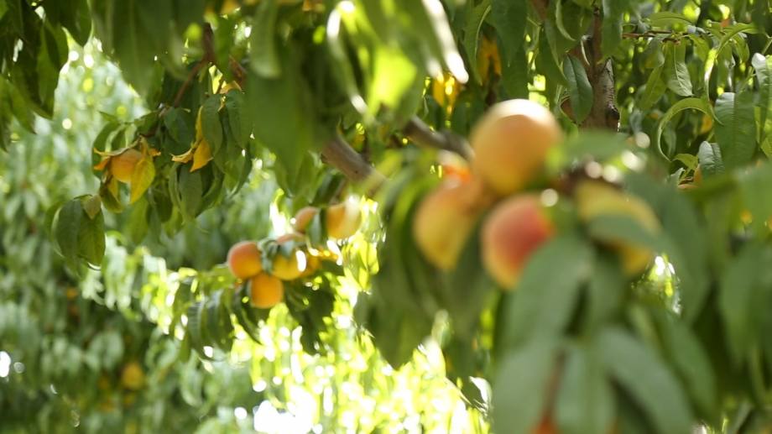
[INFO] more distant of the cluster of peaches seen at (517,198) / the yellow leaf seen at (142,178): the yellow leaf
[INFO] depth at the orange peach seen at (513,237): 1.23 meters
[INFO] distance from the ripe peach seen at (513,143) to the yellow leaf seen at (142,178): 1.28 meters
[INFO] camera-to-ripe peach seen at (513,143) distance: 1.30 meters
